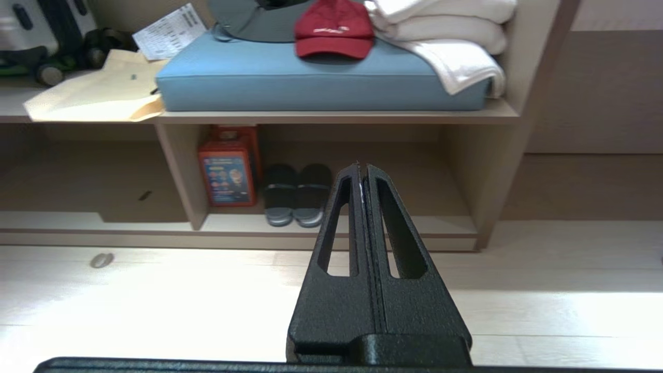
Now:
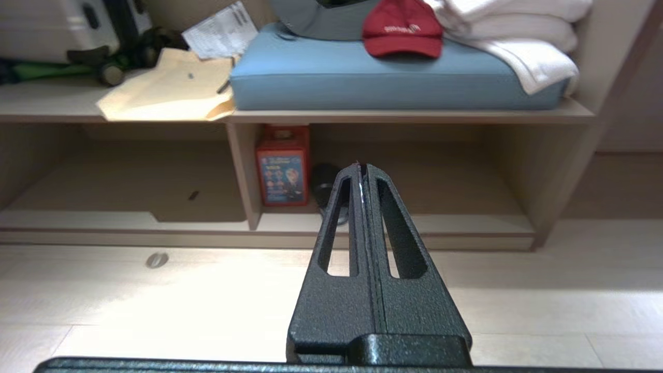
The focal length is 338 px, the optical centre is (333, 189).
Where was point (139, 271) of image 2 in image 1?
[83, 271]
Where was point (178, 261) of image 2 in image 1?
[124, 261]
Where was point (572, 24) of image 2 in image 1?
[501, 25]
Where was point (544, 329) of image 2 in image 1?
[476, 329]
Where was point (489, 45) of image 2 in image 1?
[415, 46]
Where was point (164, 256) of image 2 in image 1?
[110, 256]
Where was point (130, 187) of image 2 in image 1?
[83, 188]
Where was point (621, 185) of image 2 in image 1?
[574, 186]
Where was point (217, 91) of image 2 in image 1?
[151, 92]
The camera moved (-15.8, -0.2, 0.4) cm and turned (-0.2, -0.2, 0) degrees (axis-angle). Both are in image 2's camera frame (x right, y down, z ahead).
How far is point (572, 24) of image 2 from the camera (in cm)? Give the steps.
In image 1: (501, 25)
Lens distortion: small
Without the rotation = (501, 25) rotated by (0.2, 0.2, 0) degrees = (503, 23)
Disparity in x = 503 − 572 = -69 px
Pixels from centre = 503 − 333 = 170 px
Depth = (focal length × move right − pixels from centre × move ahead) ÷ disparity = (338 × (-15.8) − 170 × 0.4) ÷ (-69) = (-5340.4 − 68) ÷ (-69) = -5408.4 ÷ (-69) = 78.4 cm
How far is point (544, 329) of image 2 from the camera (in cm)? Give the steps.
In image 1: (476, 329)
Lens distortion: small
Without the rotation = (476, 329) rotated by (0.2, 0.2, 0) degrees = (477, 328)
Disparity in x = 477 − 544 = -67 px
Pixels from centre = 477 − 333 = 144 px
Depth = (focal length × move right − pixels from centre × move ahead) ÷ disparity = (338 × (-15.8) − 144 × 0.4) ÷ (-67) = (-5340.4 − 57.6) ÷ (-67) = -5398 ÷ (-67) = 80.6 cm
